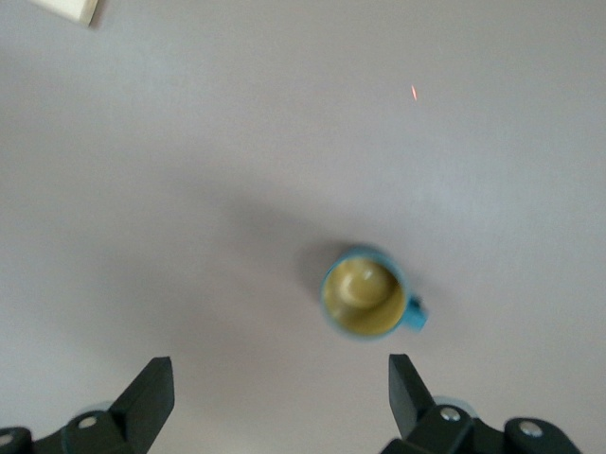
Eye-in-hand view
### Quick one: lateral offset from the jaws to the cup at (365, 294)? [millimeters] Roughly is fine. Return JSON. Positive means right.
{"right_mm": 83}

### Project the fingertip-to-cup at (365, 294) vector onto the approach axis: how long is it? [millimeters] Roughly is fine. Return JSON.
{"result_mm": 260}

